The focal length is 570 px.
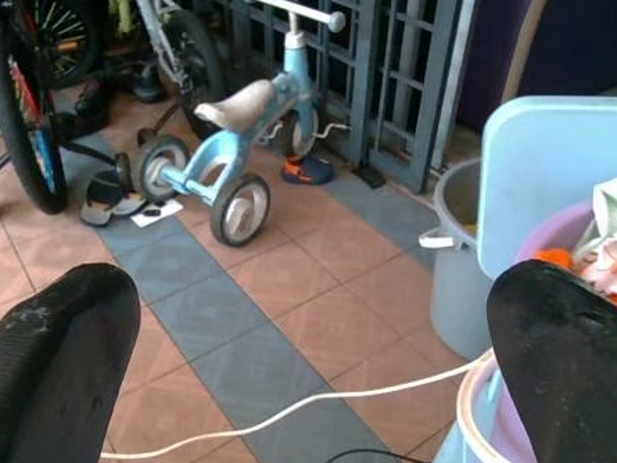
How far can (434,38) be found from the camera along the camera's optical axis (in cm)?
128.9

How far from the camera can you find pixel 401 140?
1512mm

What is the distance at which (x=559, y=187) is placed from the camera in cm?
53.3

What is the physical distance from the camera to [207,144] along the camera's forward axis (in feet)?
4.571

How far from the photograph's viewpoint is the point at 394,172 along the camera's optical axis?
5.008 feet

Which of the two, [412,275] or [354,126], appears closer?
[412,275]

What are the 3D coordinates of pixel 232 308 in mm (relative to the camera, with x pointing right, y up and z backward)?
(-163, -164, -1189)

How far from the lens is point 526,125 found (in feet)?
1.692

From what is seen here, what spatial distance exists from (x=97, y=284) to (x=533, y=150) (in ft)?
1.656

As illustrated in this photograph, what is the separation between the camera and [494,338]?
0.330 ft

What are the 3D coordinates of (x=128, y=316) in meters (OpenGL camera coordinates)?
(-0.031, -0.015, -0.096)

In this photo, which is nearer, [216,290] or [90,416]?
[90,416]

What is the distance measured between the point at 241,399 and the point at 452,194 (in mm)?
547

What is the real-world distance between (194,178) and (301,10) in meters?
0.473

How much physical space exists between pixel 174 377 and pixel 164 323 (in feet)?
0.461

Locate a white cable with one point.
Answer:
[289,411]

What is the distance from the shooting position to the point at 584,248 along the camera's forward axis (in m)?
0.448

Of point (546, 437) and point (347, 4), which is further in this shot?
point (347, 4)
